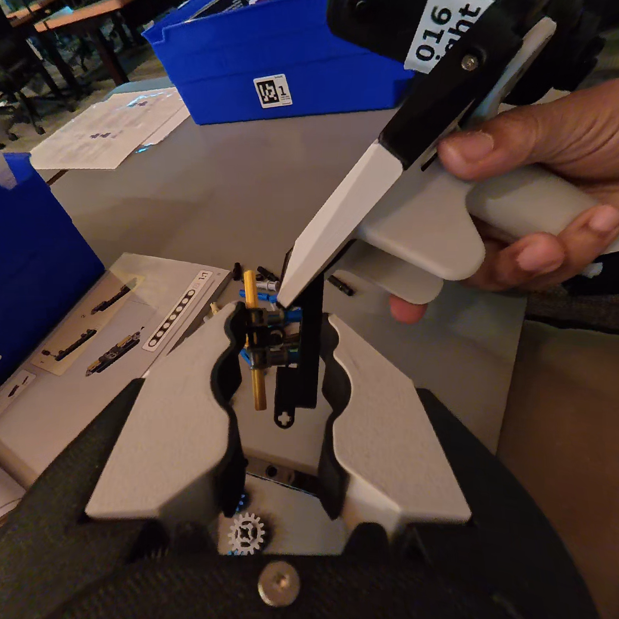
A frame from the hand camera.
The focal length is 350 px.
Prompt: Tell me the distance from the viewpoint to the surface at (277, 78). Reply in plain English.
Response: The z-distance from the camera to the surface at (277, 78) is 0.40 m.

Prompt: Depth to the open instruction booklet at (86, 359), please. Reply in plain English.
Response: By my estimate, the open instruction booklet at (86, 359) is 0.24 m from the camera.

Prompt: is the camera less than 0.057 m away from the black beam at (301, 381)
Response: no

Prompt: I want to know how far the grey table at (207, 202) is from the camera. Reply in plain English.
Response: From where the picture was taken, the grey table at (207, 202) is about 0.35 m away.

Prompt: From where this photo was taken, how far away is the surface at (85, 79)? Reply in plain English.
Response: The surface at (85, 79) appears at a camera distance of 4.12 m.

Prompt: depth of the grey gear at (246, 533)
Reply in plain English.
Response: The z-distance from the camera to the grey gear at (246, 533) is 0.15 m.

